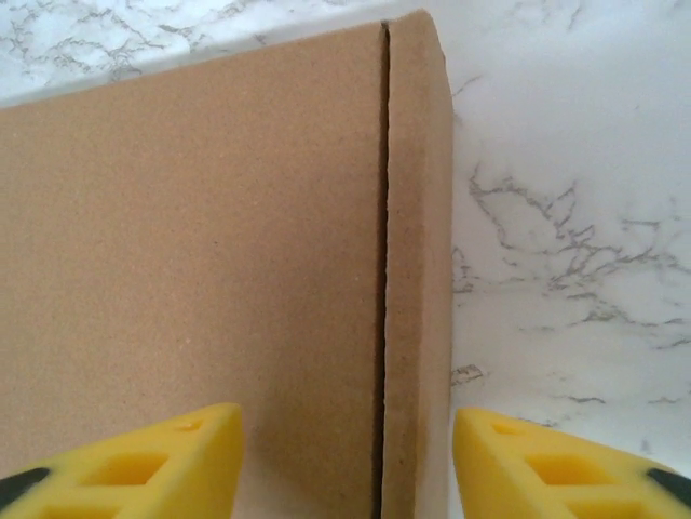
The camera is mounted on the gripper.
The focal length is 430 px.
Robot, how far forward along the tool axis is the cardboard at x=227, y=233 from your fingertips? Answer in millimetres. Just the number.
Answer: 28
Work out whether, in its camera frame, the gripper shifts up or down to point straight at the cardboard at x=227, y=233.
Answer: up
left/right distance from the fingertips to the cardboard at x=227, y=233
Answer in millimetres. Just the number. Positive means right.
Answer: -30
